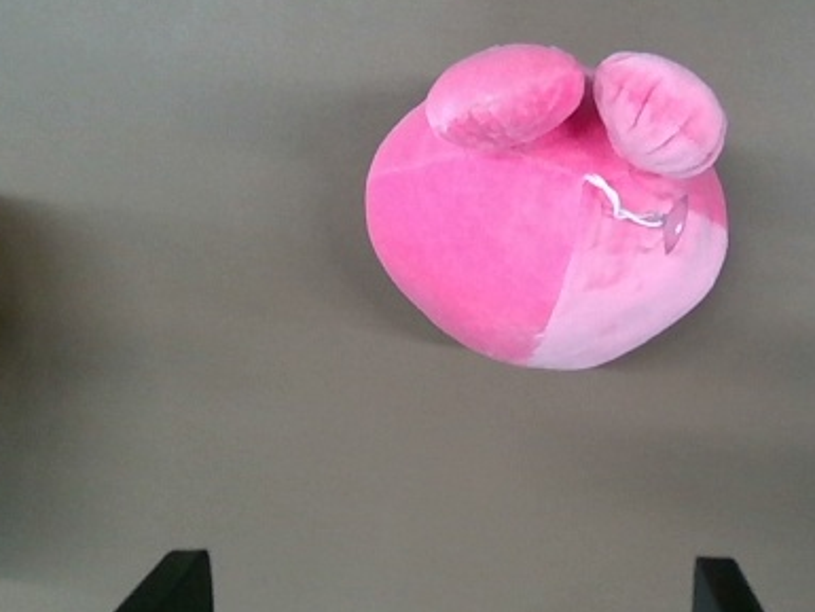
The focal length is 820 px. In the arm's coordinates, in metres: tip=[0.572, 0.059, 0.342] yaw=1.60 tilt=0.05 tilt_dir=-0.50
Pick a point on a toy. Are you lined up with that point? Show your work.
Toy: at (545, 206)
Going straight down, the gripper lands at: (499, 330)
Gap right in the image ~ 0.021 m
Gap up in the image ~ 0.059 m
Image right, in the arm's axes = (cos(yaw), sin(yaw)) = (cos(1.60), sin(1.60)) = (-0.029, 1.000)
Image up, in the arm's axes = (-sin(yaw), cos(yaw)) = (-1.000, -0.029)
Move = gap right * image right + gap up * image up = 0.021 * (-0.029, 1.000) + 0.059 * (-1.000, -0.029) = (-0.060, 0.019) m
Target = tip + move = (0.572, 0.059) + (-0.060, 0.019) = (0.512, 0.078) m
Length of the move = sqrt((-0.060)**2 + 0.019**2) = 0.063 m
Lined up (within 0.02 m)? 0.063 >= 0.02, so no
